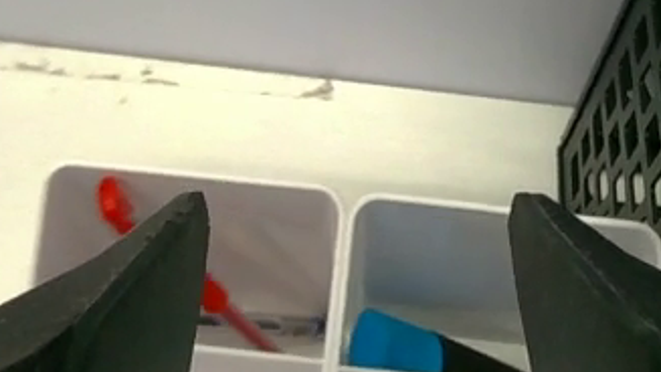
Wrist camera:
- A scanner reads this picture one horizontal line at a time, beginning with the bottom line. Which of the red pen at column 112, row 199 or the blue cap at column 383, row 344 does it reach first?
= the blue cap
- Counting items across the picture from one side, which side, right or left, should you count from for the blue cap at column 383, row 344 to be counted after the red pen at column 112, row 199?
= left
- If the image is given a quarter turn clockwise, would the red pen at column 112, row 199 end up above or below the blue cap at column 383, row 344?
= above
